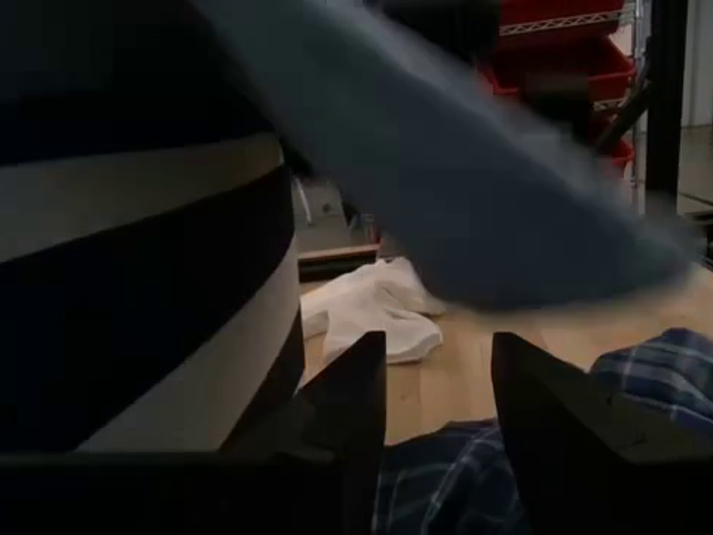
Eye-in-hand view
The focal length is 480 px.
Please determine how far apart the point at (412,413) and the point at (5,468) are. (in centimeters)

They're about 39.4 cm apart.

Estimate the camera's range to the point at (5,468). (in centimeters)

Roughly 3.7 cm from the viewpoint.

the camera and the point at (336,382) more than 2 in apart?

yes

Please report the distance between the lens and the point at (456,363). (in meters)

The depth is 0.476 m.

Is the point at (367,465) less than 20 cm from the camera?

yes

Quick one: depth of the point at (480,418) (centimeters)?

Somewhere near 38.5 cm.

